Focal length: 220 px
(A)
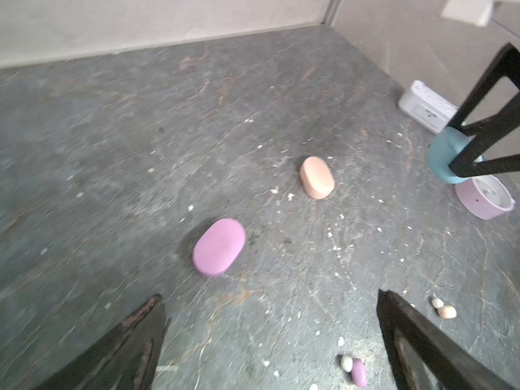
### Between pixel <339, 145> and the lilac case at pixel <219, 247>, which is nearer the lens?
lilac case at pixel <219, 247>

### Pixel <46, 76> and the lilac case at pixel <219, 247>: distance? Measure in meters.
0.334

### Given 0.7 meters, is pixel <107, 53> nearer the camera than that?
yes

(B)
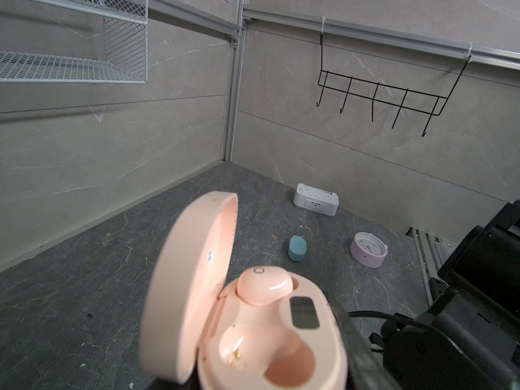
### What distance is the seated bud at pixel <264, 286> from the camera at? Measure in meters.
0.079

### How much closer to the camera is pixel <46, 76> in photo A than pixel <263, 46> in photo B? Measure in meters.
0.403

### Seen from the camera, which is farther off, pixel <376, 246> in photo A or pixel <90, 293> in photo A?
pixel <376, 246> in photo A

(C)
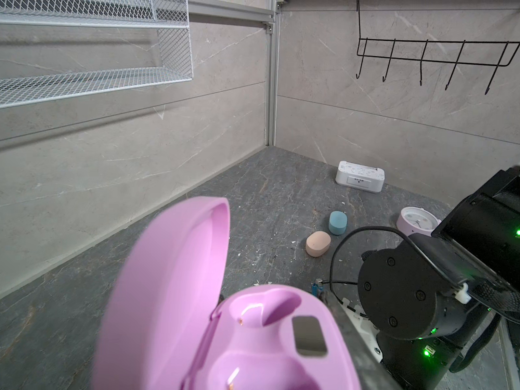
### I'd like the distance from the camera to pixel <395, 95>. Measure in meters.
0.621

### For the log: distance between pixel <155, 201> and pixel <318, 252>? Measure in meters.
0.445

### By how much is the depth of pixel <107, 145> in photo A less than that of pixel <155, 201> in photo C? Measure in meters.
0.324

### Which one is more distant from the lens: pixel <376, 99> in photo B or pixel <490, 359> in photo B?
pixel <376, 99> in photo B

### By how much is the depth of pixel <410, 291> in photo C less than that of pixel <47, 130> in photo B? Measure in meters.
0.260

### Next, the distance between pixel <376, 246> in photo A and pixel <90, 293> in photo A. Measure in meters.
0.333

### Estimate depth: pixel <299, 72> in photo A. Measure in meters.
0.472

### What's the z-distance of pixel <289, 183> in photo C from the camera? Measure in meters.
0.678

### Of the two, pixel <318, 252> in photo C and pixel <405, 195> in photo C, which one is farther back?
pixel <405, 195> in photo C

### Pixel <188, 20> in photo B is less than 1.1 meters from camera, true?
yes

